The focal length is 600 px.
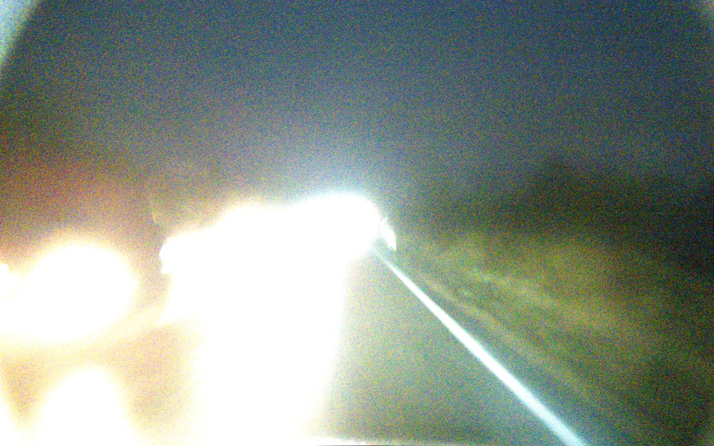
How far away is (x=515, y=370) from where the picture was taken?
20.8ft

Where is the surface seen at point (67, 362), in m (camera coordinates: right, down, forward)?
(-3.67, 1.70, 7.47)

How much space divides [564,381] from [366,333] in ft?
9.20

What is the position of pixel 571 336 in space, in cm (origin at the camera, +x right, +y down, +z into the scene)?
(302, 163, 872)

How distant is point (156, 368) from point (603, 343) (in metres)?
5.98

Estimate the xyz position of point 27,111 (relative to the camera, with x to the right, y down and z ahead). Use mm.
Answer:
(-9933, -3054, 17795)

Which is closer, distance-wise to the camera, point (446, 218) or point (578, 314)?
point (578, 314)

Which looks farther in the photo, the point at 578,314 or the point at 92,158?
the point at 92,158

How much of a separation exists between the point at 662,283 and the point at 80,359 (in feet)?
32.8

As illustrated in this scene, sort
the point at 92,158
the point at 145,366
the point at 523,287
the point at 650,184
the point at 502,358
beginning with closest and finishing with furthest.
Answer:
the point at 145,366 < the point at 502,358 < the point at 650,184 < the point at 523,287 < the point at 92,158

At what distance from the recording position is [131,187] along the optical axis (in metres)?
25.9

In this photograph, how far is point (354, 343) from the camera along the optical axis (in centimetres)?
757

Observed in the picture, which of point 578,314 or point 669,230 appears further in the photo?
point 669,230

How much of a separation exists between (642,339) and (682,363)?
1.26 m

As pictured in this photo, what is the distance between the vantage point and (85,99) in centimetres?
2147

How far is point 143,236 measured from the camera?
9.76 metres

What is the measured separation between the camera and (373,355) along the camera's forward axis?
6959 mm

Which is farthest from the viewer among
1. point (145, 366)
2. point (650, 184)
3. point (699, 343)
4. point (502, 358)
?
point (650, 184)

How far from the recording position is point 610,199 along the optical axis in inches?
502

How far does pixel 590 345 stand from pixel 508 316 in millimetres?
2291

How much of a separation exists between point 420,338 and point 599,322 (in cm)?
385

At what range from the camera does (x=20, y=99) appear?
19067 millimetres

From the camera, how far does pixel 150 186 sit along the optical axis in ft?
86.4
